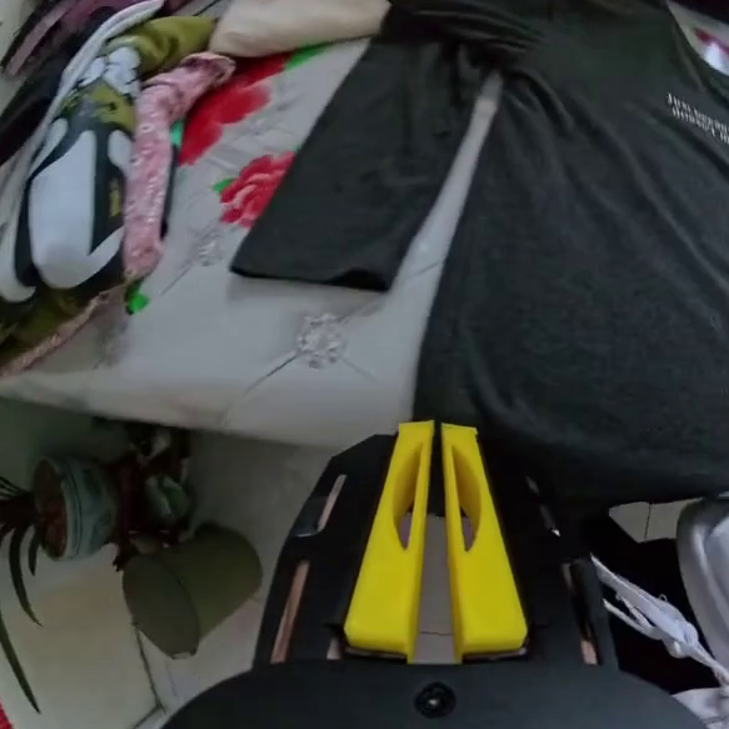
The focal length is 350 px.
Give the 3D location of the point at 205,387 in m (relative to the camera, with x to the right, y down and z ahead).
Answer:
(-0.100, 0.011, 0.213)

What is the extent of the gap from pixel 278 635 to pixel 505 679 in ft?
0.147

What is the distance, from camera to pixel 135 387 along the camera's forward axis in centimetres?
21.5

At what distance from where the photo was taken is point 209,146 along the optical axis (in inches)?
12.36

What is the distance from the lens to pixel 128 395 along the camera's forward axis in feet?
0.699

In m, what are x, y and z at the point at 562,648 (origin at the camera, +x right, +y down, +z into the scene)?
(0.034, 0.052, 0.043)

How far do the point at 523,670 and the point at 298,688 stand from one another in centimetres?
3.8

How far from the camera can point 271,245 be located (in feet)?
0.826

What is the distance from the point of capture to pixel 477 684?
0.124ft

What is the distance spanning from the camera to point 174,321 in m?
0.234

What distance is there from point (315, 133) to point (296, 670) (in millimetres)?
366

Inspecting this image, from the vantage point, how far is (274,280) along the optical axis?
248mm

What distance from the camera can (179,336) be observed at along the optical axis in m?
0.228

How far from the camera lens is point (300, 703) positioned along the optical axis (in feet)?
0.128

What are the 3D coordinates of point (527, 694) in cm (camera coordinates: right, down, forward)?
(2.3, 5.0, 3.4)
